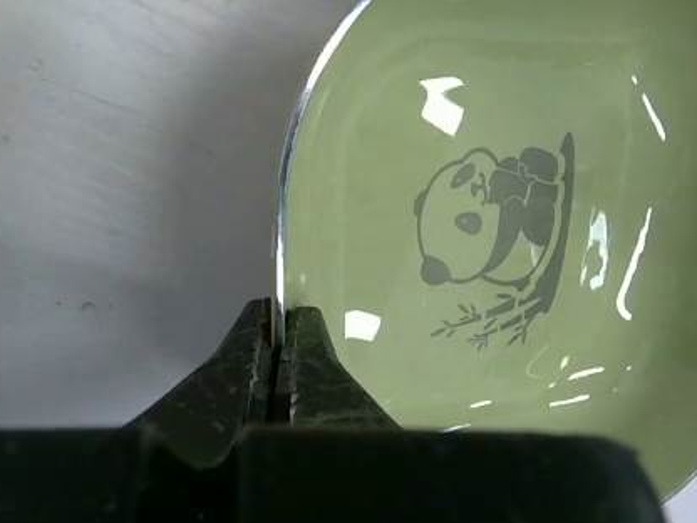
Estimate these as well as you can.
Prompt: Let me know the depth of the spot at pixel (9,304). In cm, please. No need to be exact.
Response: The spot at pixel (9,304) sits about 14 cm away.

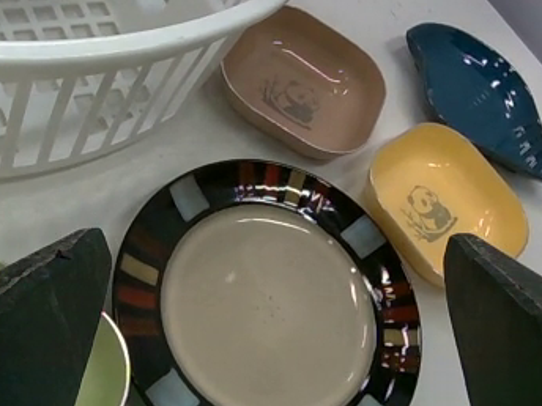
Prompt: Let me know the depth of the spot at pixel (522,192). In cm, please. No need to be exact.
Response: The spot at pixel (522,192) sits about 62 cm away.

